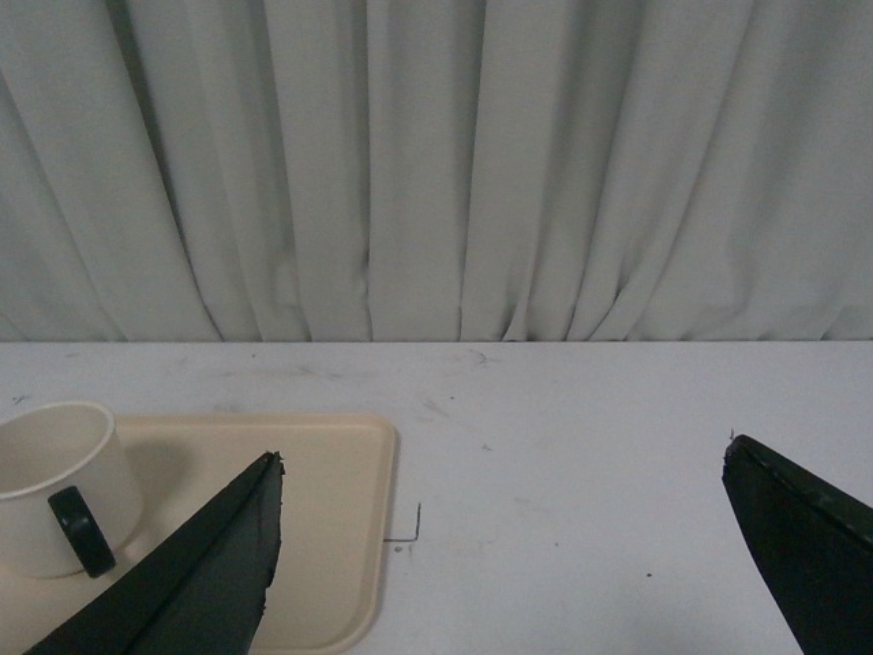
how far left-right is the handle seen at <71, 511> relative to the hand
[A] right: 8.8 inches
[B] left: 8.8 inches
[B] left: 8.8 inches
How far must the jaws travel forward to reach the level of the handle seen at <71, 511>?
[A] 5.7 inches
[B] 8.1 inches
[A] 5.7 inches
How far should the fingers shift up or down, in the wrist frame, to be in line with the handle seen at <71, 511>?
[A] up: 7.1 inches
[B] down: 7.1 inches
[B] down: 7.1 inches
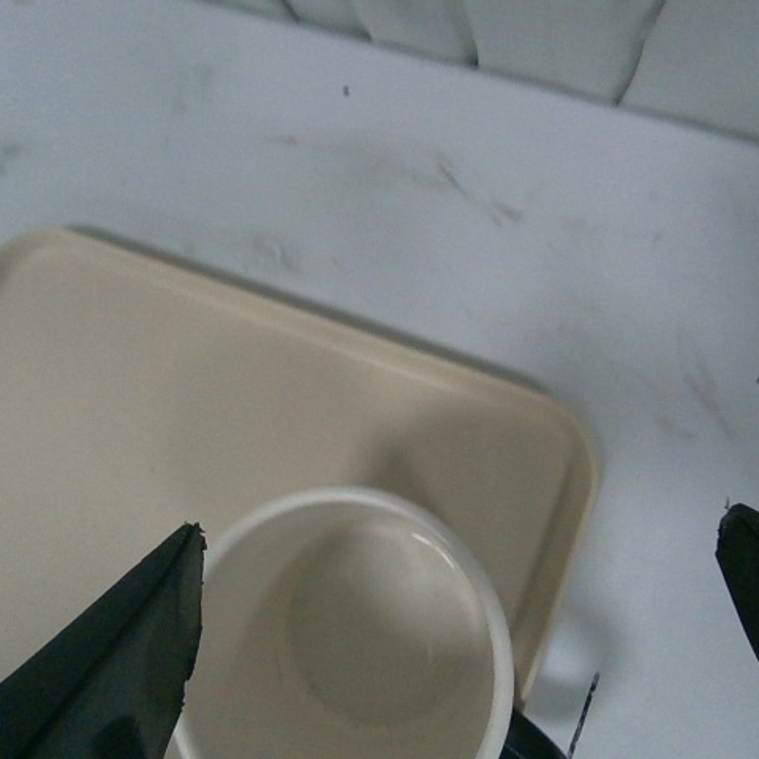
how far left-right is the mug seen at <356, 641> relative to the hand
Left: 0.8 inches
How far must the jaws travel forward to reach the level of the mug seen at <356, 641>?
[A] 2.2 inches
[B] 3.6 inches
[B] 3.6 inches
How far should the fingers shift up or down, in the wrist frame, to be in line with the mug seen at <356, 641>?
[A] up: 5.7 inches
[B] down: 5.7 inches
[B] down: 5.7 inches
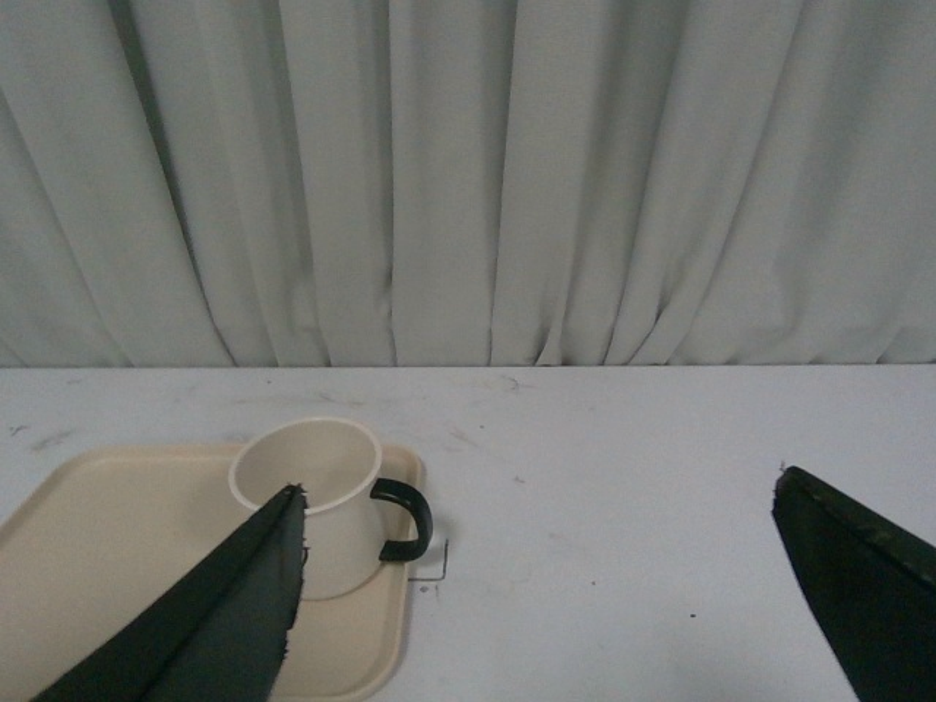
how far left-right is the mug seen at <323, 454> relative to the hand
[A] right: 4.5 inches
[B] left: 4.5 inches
[B] left: 4.5 inches
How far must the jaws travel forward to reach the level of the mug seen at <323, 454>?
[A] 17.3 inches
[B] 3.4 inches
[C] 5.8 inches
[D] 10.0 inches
[D] 10.0 inches
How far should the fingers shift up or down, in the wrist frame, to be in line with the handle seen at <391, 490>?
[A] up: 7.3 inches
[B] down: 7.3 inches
[B] down: 7.3 inches
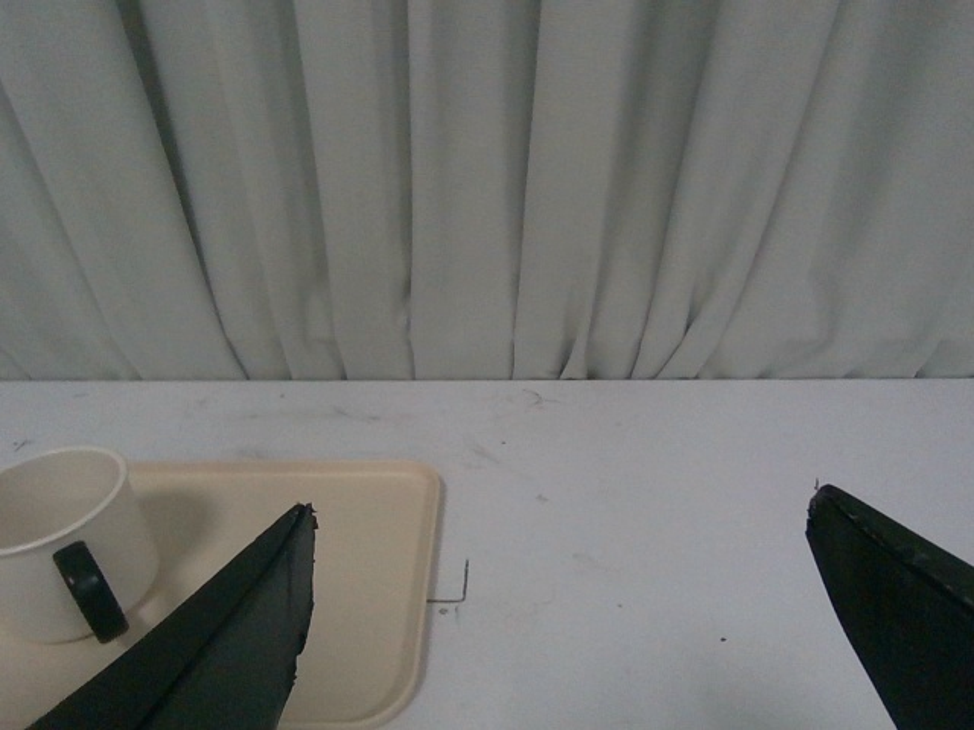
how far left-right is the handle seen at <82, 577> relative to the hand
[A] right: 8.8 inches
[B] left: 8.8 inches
[B] left: 8.8 inches
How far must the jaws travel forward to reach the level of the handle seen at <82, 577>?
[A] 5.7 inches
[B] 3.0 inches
[A] 5.7 inches
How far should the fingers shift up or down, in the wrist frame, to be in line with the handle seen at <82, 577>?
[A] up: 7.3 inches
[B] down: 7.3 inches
[B] down: 7.3 inches
